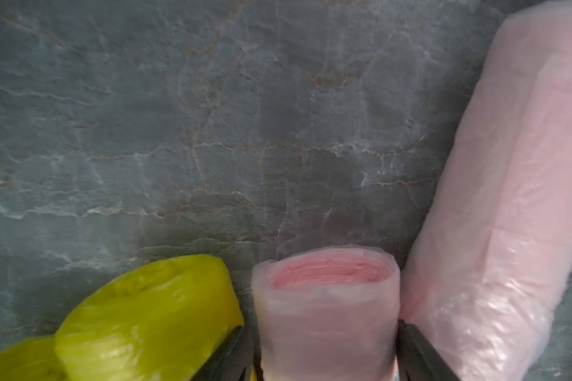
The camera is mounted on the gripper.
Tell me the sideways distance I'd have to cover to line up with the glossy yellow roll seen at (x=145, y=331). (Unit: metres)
left 0.052 meters
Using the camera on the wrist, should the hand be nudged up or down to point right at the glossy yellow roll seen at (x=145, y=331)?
up
